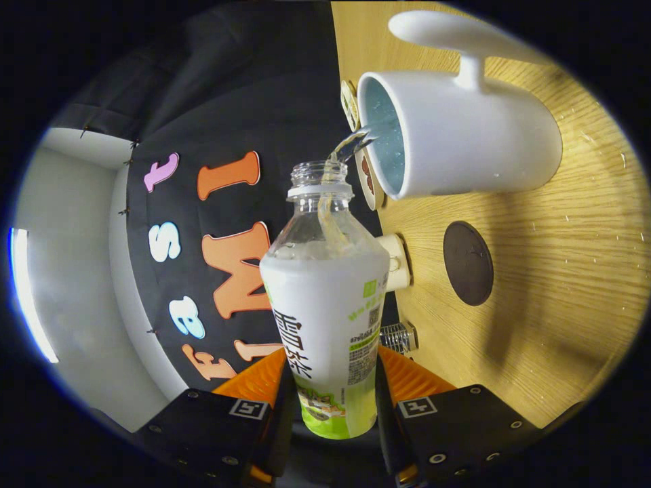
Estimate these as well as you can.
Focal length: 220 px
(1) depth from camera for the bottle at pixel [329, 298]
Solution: Roughly 3.1 inches from the viewpoint.
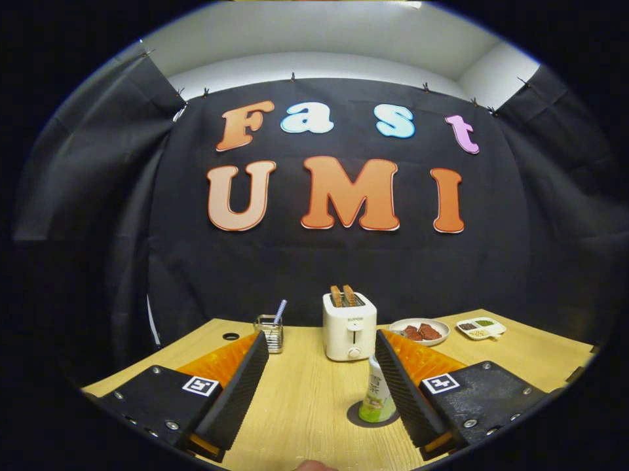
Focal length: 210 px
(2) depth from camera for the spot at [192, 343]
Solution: Roughly 18.8 inches from the viewpoint.
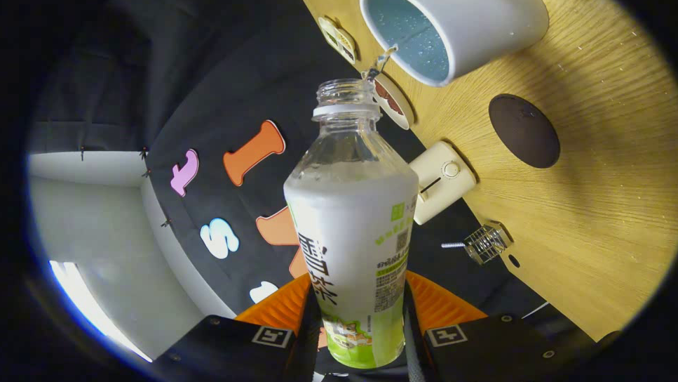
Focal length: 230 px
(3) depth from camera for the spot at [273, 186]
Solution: Roughly 31.0 inches from the viewpoint.
